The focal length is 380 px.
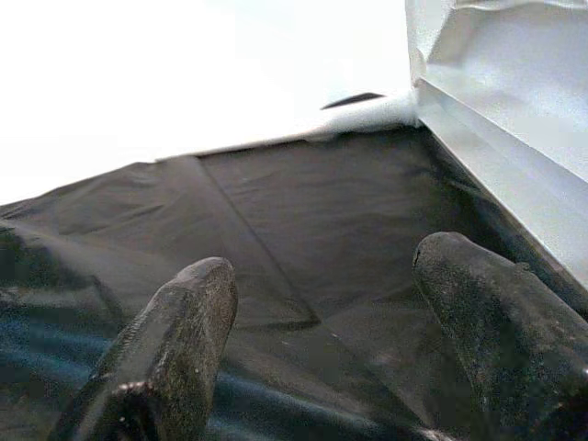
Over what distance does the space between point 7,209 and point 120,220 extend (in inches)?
5.55

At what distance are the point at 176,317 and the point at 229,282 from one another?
0.094 feet

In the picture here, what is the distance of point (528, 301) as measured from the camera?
0.065 m

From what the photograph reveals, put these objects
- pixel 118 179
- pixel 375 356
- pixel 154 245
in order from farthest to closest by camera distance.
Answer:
pixel 118 179
pixel 154 245
pixel 375 356

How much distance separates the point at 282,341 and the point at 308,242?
0.109 m

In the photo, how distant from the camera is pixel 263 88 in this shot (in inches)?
18.70

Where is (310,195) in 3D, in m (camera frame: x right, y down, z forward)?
(0.012, -0.026, 0.392)

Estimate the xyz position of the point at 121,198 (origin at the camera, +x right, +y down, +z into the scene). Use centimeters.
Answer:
(-20.1, -2.4, 42.3)

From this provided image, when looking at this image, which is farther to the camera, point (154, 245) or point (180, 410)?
point (154, 245)

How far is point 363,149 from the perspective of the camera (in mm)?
479

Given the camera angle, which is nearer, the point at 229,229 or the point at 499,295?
the point at 499,295

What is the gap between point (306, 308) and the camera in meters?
0.241

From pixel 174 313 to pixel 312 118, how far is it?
0.456 metres

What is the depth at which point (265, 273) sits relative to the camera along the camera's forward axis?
280 mm

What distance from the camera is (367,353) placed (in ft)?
0.667

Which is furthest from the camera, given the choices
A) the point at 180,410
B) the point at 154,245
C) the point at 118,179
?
the point at 118,179

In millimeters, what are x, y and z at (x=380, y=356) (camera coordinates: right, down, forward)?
(44, 73, 200)

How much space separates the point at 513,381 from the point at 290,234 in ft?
0.874

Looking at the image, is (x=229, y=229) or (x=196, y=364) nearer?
(x=196, y=364)

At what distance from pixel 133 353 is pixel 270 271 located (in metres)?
0.220

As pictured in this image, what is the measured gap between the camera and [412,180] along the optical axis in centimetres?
38.5

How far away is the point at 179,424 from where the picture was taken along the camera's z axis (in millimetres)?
64

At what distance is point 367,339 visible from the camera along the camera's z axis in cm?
21.2
